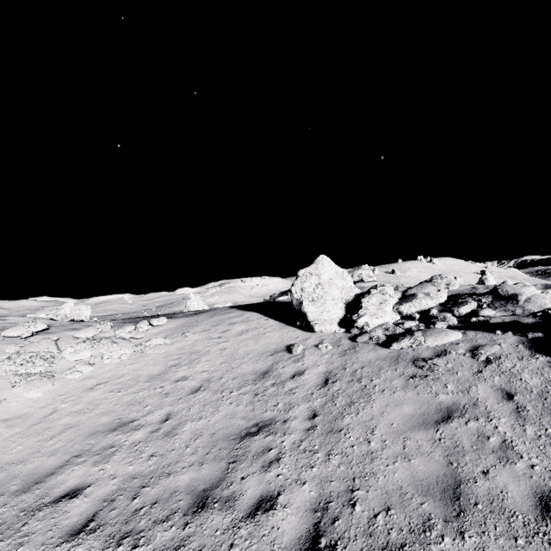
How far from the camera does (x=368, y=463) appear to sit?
5.08 meters

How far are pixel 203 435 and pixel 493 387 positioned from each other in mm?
6784

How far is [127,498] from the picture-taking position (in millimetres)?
5375

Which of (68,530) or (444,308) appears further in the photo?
(444,308)

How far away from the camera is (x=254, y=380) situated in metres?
8.88

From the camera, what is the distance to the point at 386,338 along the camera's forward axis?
31.6 feet

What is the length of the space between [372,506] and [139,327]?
13946 millimetres

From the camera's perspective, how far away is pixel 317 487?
4.84 meters

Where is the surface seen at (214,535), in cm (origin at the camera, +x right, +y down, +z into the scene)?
(-95, 410, 433)

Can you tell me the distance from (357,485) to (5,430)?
999 cm

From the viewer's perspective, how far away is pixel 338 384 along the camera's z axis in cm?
773

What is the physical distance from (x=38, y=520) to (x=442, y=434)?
779 centimetres

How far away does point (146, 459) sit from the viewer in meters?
6.36

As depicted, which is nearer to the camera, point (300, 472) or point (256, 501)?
point (256, 501)

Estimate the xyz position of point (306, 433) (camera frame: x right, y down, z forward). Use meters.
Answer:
(0.69, 3.55, 6.19)

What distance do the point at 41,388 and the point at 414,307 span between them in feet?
46.8

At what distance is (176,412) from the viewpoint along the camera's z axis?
7.89 meters

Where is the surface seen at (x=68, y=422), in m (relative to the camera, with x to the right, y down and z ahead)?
(-6.10, 4.32, 8.12)

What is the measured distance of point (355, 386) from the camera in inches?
293

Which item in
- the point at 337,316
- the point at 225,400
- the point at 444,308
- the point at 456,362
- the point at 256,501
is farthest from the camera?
the point at 337,316

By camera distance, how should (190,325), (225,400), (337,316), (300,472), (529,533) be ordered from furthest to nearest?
(190,325), (337,316), (225,400), (300,472), (529,533)

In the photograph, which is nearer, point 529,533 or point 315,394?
point 529,533

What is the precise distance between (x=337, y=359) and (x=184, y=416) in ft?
16.2
